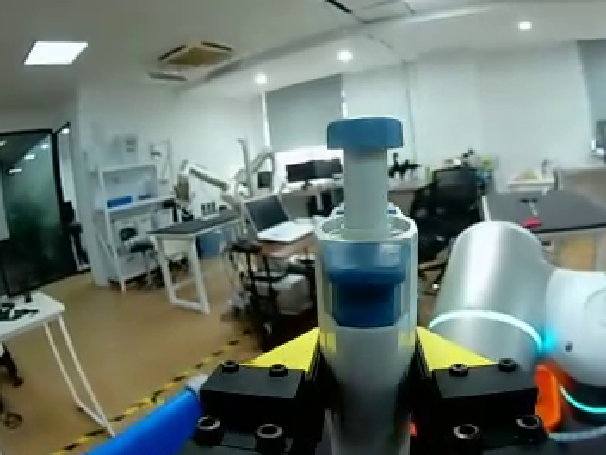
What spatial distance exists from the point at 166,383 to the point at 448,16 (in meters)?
3.98

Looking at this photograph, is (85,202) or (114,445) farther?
(85,202)

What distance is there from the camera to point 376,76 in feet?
17.35

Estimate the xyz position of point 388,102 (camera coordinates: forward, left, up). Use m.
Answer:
(5.283, -1.282, 1.920)

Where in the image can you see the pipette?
(365, 283)

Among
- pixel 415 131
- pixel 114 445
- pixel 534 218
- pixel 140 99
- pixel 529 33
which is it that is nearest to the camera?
pixel 114 445

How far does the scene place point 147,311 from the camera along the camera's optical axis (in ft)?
10.98

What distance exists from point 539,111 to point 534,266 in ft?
16.77

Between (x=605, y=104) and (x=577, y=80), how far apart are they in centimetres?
53.6

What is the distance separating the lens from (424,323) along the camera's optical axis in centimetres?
228.3

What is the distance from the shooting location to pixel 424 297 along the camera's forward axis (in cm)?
267.0

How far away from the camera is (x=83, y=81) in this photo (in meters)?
3.77

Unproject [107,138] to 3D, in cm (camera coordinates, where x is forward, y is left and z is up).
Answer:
(424.7, 262.8, 108.2)

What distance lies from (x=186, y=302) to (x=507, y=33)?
475.2cm

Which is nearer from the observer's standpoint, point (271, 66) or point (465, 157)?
point (465, 157)

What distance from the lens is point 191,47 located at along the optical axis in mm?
3532

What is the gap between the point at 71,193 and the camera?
503.2cm

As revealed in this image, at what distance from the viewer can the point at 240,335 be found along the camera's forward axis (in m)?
2.66
